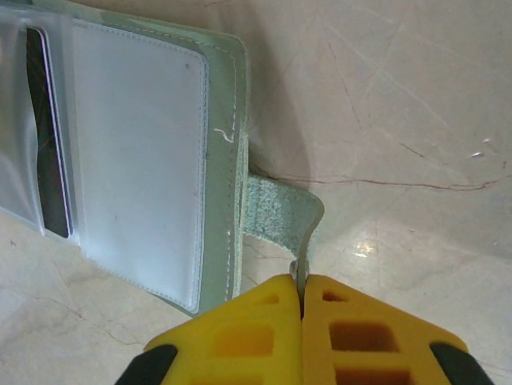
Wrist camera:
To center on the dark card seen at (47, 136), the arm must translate left.
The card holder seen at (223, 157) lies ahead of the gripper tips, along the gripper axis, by 32mm.
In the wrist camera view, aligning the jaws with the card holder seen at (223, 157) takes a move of 22mm left and 20mm up.
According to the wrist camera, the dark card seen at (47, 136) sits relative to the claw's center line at 13mm up.
